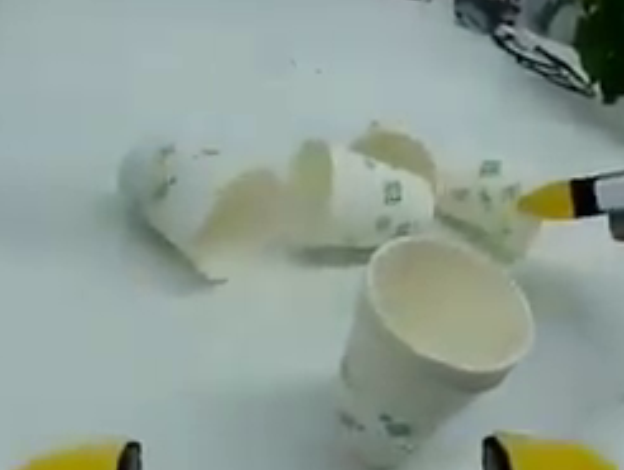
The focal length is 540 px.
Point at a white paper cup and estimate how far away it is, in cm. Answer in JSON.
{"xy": [442, 323], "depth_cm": 22.9}
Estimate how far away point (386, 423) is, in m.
0.206
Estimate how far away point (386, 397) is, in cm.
19.8
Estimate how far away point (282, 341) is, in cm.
29.0
